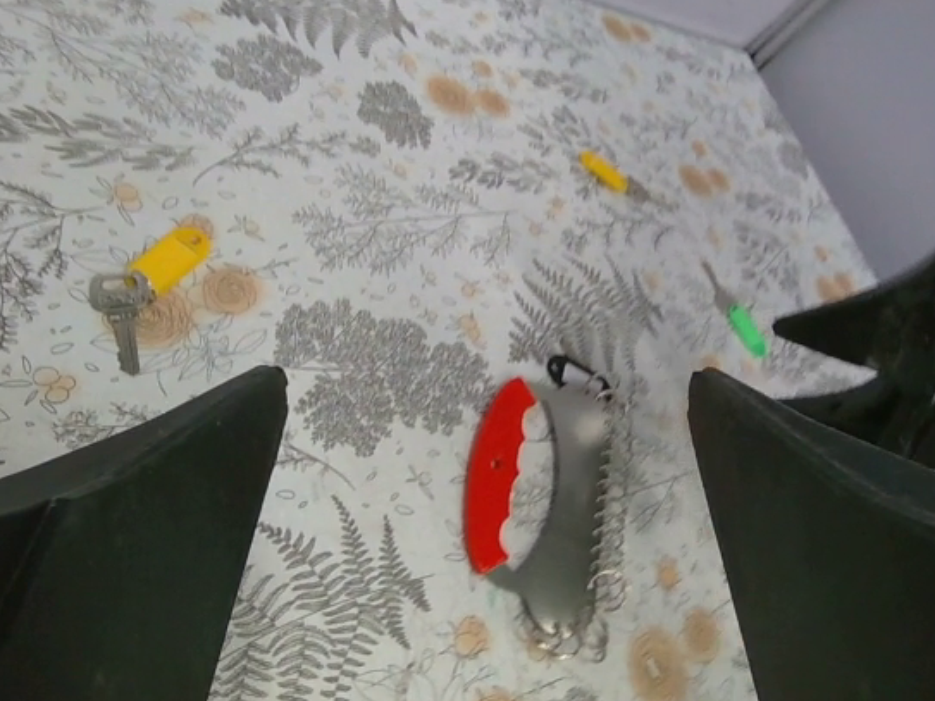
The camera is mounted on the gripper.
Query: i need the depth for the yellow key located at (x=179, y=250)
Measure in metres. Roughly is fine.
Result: Estimated at 0.34 metres.
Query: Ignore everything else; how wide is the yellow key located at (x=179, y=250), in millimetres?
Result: I'd estimate 23 millimetres.
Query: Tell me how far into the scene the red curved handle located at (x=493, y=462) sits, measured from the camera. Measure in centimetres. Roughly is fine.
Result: 37 centimetres from the camera.
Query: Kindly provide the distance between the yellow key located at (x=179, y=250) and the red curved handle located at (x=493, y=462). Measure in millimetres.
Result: Estimated: 200 millimetres.
